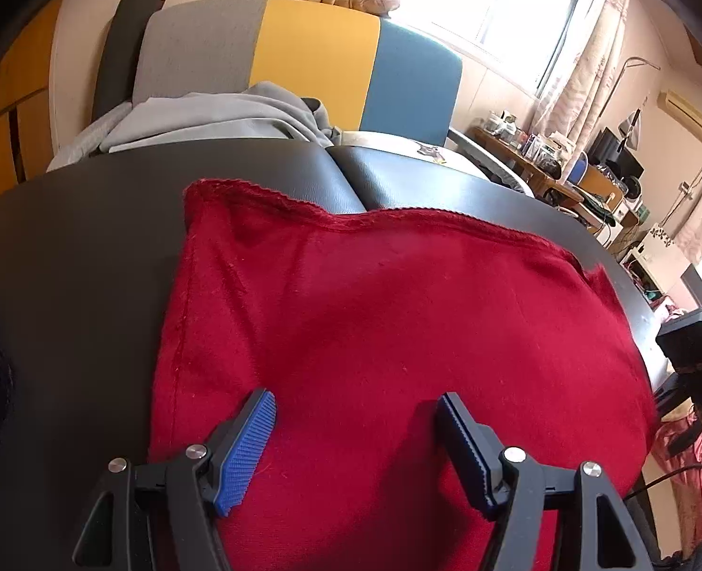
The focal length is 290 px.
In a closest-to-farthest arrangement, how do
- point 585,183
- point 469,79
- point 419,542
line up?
point 419,542, point 469,79, point 585,183

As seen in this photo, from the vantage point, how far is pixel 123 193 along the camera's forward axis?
0.233 metres

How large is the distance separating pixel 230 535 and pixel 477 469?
0.278 feet

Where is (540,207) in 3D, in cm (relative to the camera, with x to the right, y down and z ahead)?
(45.8, -20.3, 58.7)

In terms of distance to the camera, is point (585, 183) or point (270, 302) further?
point (585, 183)

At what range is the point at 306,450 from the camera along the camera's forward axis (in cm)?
9.5

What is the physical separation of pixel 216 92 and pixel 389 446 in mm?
970

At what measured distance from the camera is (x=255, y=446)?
0.272 ft

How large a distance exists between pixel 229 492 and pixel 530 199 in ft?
2.529

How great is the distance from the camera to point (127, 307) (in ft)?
0.491

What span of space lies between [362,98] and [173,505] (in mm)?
1048

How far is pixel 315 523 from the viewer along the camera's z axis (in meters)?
0.076

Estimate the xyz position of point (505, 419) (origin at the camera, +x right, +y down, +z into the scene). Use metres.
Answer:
(0.075, 0.063, 0.116)

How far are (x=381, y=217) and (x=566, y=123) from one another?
71.99 inches

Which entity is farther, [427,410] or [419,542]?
[427,410]

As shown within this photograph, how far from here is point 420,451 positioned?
0.099 meters

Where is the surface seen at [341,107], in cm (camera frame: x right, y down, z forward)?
(-3.3, -59.0, 83.7)

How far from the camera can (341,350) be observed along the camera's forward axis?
12.1 centimetres

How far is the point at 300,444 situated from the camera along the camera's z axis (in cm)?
9.6

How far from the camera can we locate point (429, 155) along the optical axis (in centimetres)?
79.4

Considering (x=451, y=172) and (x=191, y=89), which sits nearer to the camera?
(x=451, y=172)

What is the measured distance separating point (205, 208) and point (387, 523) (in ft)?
0.570

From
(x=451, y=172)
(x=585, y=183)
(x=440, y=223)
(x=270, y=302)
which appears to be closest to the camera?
(x=270, y=302)
